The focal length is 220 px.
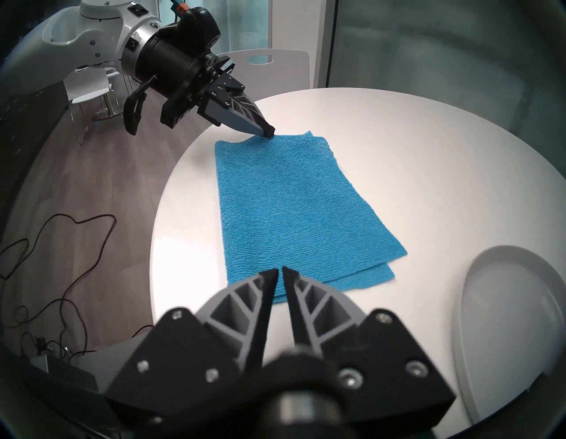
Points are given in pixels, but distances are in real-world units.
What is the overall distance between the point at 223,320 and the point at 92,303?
1.197 metres

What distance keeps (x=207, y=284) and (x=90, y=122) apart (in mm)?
3627

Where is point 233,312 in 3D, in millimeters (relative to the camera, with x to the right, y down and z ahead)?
(-19, 40, 86)

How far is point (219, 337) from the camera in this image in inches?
2.71

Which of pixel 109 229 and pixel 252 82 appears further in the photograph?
pixel 109 229

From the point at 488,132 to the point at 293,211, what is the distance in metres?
0.595

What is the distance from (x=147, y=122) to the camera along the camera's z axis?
92.74 inches

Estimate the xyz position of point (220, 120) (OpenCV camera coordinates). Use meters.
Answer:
(-0.074, -0.115, 0.257)

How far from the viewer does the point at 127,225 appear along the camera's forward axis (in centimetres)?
119.9

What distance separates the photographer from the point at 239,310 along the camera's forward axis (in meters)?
0.081

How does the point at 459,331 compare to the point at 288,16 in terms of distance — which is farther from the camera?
the point at 288,16

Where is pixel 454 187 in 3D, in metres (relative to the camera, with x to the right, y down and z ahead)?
(0.229, -0.035, 0.256)

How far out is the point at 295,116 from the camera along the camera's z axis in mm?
406

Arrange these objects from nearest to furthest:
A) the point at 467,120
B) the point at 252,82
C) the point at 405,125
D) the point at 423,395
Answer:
the point at 423,395 < the point at 405,125 < the point at 467,120 < the point at 252,82

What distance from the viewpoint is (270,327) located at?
0.134 meters

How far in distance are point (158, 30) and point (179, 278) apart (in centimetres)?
25.8

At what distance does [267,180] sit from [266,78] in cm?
87.9

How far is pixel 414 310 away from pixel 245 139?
0.985 feet

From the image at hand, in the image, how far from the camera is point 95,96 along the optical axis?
1.781 m

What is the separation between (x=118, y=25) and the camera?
6.80 inches

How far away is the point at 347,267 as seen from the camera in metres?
0.165

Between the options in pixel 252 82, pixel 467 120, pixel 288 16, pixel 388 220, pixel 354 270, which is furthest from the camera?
pixel 288 16
